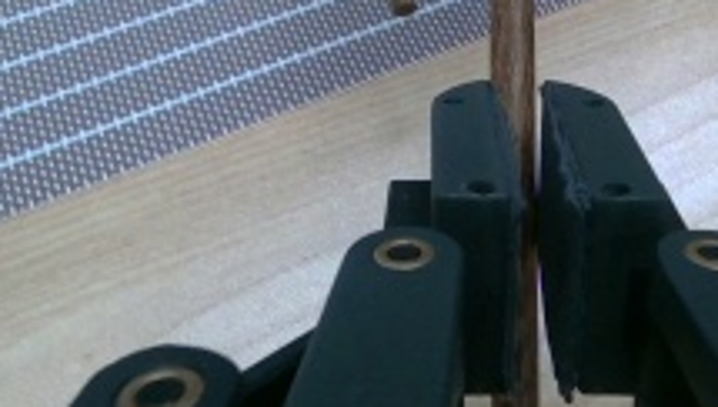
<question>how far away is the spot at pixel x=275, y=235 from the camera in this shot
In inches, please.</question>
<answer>6.4 in</answer>
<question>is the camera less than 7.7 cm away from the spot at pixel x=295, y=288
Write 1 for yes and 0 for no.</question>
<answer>0</answer>
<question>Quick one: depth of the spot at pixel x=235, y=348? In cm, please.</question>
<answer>15.4 cm</answer>
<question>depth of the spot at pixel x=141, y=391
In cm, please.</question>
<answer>6.5 cm</answer>
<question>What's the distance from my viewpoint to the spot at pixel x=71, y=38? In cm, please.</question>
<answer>18.4 cm</answer>
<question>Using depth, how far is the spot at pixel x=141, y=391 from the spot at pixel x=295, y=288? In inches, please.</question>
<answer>3.6 in</answer>
